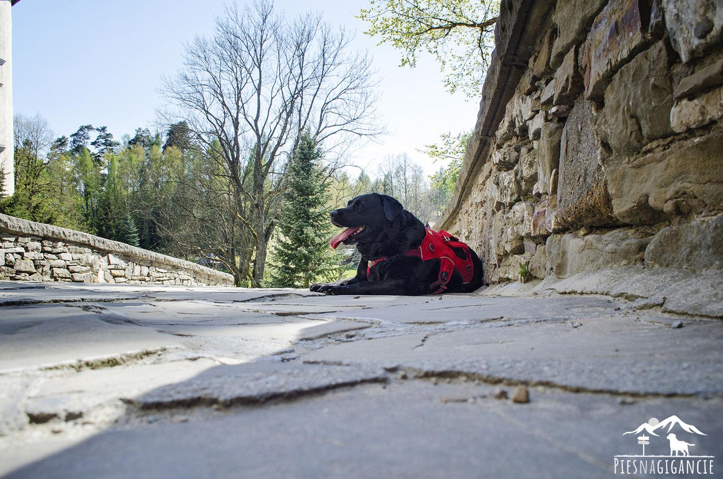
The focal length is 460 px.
Are the camera and the stone block seen at (582, 173) separated by more than 200 cm?
1) Yes
2) No
2) No
Please compare the spot at (380, 240) and the spot at (681, 110) and say which is nearer to the camera.
1) the spot at (681, 110)
2) the spot at (380, 240)
1) the spot at (681, 110)
Given the spot at (657, 86) and the red harness, return the one farther from the camera.
1) the red harness
2) the spot at (657, 86)
1) the red harness
Give me the range from the camera to the black dog.
1) 226 cm
2) 148 cm
3) 97 cm
4) 63 cm
1) 226 cm
What depth would a depth sensor at the camera report for the spot at (693, 25)?
1) 95 cm
2) 165 cm
1) 95 cm
Let me check the distance from the stone block seen at (582, 173) to the black dog seen at (400, 253).
1) 106 cm
2) 29 cm
3) 55 cm
4) 203 cm
1) 106 cm
What distance separates the red harness seen at (444, 254) from the spot at (380, 240)?
1) 32 cm
2) 5 cm
3) 9 cm
4) 17 cm
1) 32 cm
